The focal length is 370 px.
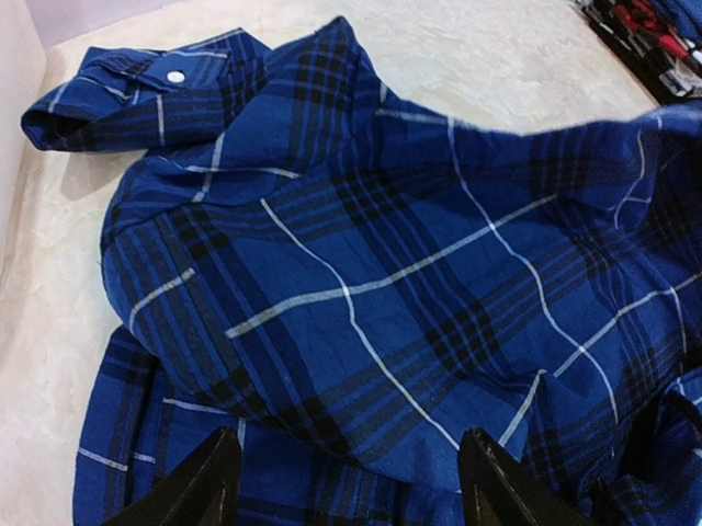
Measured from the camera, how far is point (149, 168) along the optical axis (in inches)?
6.63

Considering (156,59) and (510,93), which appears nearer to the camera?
(156,59)

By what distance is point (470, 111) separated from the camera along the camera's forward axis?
272mm

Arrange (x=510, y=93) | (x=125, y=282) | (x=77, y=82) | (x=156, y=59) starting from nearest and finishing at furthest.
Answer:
(x=125, y=282) → (x=77, y=82) → (x=156, y=59) → (x=510, y=93)

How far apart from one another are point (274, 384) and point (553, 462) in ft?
0.55

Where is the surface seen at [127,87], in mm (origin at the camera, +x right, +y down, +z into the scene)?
(-153, -118, 210)

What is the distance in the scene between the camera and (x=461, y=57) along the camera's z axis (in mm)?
301

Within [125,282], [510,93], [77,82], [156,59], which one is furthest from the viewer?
[510,93]

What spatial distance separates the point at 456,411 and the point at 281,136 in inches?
6.40

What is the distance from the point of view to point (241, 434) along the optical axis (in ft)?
0.52

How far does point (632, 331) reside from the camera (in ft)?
0.69

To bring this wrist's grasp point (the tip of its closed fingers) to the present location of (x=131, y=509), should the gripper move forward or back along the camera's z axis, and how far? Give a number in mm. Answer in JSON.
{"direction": "back", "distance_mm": 41}

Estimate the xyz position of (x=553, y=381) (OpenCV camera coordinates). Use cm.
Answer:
(11.7, 7.1, 18.3)

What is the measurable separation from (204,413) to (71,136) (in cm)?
17.6

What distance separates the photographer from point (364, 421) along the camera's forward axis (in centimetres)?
13.4

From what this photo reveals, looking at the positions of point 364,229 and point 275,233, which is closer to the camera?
point 275,233

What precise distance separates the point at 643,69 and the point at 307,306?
531mm

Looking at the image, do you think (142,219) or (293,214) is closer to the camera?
(142,219)

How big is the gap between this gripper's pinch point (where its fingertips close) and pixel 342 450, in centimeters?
3.8

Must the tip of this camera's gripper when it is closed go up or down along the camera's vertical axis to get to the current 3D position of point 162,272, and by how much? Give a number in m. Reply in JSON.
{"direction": "up", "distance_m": 0.046}

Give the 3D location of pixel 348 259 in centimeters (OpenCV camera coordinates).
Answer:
(0.0, 0.1, 20.0)

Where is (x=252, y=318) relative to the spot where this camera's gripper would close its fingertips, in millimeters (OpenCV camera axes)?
(-36, -29, 45)

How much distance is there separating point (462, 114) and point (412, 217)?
0.368 ft

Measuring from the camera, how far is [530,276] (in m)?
0.22

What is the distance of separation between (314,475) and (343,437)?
4.7 cm

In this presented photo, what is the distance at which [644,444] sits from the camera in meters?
0.17

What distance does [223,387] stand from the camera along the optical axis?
126 mm
